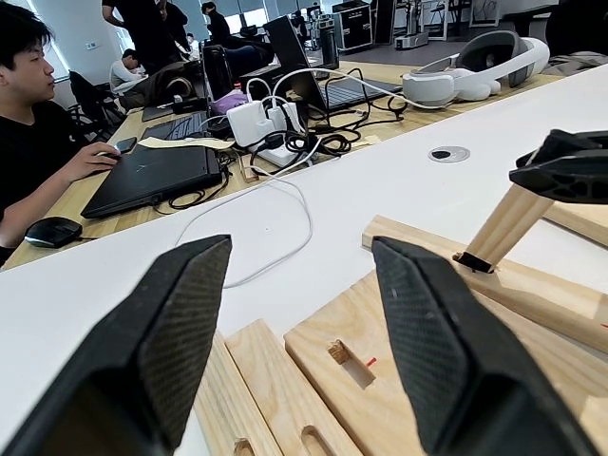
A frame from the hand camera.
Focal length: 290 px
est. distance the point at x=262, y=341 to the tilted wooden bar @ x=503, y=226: 19cm.
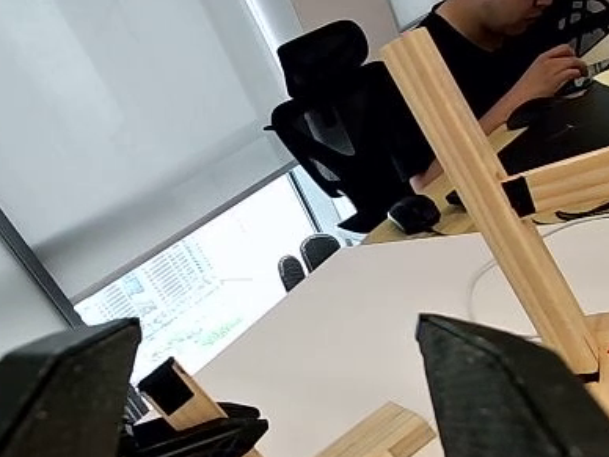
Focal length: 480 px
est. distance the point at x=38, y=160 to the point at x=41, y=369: 142cm.
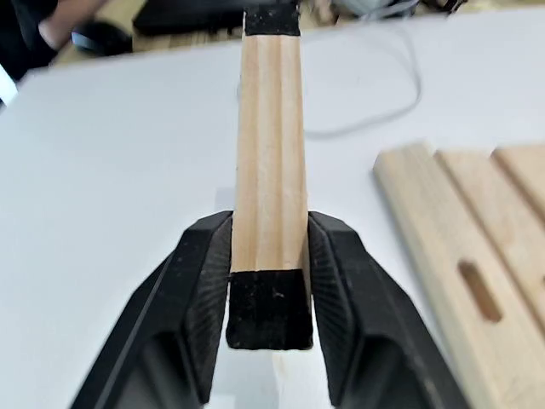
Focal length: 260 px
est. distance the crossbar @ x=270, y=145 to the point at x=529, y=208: 17cm.
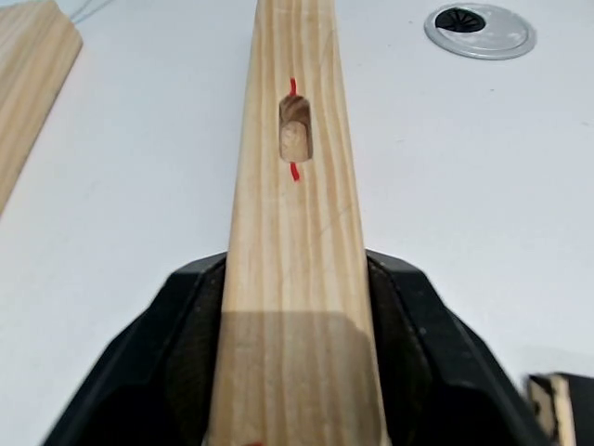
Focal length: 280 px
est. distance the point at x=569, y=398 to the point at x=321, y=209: 8cm.
